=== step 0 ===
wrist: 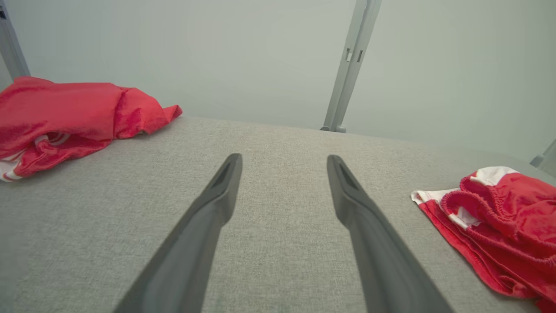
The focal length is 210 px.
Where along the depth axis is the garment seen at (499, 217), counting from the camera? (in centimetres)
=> 20.7
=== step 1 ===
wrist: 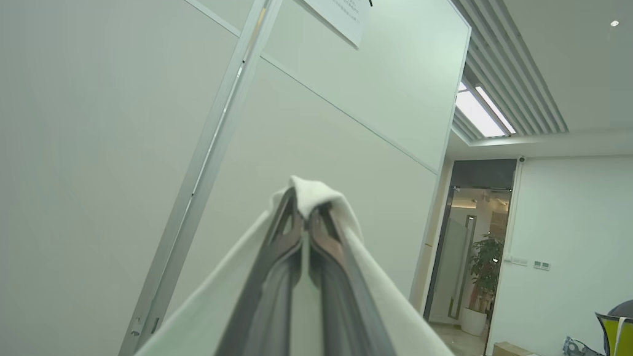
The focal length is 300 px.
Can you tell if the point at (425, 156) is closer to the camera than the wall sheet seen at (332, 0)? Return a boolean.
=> false
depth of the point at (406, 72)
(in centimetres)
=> 127.5
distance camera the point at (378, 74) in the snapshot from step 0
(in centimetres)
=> 68.9
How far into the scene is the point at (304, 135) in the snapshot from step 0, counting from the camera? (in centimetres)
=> 40.0
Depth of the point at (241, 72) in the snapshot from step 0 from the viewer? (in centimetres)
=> 66.1
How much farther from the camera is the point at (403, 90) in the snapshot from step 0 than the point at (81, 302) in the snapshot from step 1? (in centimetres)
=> 14.0
